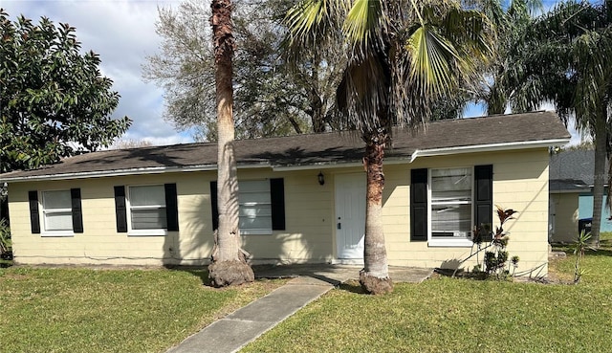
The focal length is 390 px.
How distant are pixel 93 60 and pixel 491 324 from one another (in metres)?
15.4

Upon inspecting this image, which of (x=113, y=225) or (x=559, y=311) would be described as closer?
(x=559, y=311)

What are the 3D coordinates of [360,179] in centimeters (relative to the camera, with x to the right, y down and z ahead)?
(133, 7, 941)

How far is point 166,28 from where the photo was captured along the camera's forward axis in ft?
57.3

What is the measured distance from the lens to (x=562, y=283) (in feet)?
24.2

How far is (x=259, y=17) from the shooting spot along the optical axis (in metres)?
16.8

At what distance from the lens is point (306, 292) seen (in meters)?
7.11

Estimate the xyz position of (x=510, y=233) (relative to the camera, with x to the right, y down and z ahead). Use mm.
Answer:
(4250, 1194, 8094)

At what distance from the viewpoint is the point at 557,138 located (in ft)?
24.1

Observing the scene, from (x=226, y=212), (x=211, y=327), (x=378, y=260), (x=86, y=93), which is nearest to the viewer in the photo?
(x=211, y=327)

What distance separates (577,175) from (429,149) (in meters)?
14.9

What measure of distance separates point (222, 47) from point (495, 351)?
6853 millimetres

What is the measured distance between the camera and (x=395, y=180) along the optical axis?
890 cm

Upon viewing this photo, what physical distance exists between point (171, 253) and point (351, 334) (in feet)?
23.1

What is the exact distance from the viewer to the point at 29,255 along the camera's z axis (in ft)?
39.4

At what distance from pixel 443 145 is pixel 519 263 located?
290 cm

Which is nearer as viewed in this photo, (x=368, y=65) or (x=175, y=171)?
(x=368, y=65)

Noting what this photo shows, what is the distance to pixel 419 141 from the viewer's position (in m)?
9.23

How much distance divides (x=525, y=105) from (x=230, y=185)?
10.5m

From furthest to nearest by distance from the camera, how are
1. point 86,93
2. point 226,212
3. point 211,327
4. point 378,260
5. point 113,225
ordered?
point 86,93
point 113,225
point 226,212
point 378,260
point 211,327

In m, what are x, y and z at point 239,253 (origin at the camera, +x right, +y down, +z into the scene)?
(-1.38, 1.58, 8.05)

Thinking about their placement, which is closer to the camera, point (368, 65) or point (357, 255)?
point (368, 65)

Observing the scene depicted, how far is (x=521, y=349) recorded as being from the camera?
4.55m
